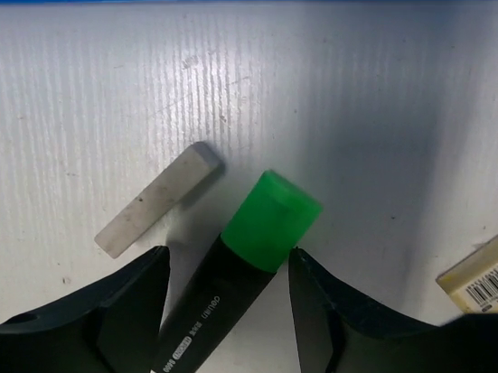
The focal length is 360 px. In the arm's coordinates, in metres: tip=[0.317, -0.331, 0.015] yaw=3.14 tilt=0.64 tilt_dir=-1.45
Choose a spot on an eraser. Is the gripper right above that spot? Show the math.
Eraser: at (197, 162)
Going straight down, the gripper lands at: (227, 255)
Gap right in the image ≈ -0.007 m
Gap up in the image ≈ 0.041 m
Image right, in the arm's axes = (cos(yaw), sin(yaw)) = (cos(3.14), sin(3.14)) = (-1.000, 0.002)
Image up, in the arm's axes = (-sin(yaw), cos(yaw)) = (-0.002, -1.000)
Move = gap right × image right + gap up × image up = -0.007 × (-1.000, 0.002) + 0.041 × (-0.002, -1.000) = (0.007, -0.041) m
New position = tip + move = (0.317, -0.331) + (0.007, -0.041) = (0.324, -0.372) m
Length of the move = √(0.007² + (-0.041)²) = 0.042 m
Lined up (within 0.02 m)? 0.042 ≥ 0.02, so no
